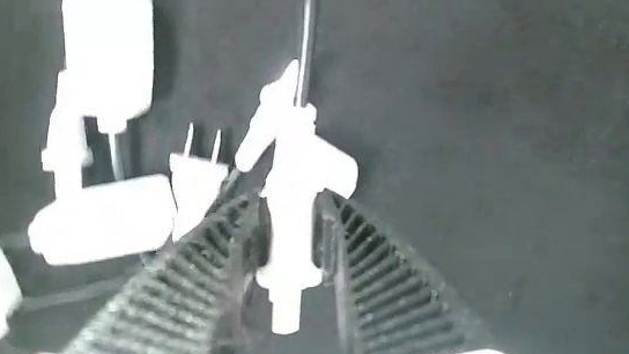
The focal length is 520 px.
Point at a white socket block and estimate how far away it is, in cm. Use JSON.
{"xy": [101, 216], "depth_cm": 20.8}
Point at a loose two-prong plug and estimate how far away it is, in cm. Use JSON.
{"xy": [198, 175], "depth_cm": 22.3}
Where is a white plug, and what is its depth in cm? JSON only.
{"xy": [300, 163], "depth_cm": 13.2}
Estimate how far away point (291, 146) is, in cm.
13.5
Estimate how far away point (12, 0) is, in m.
0.227
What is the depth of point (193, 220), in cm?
22.6
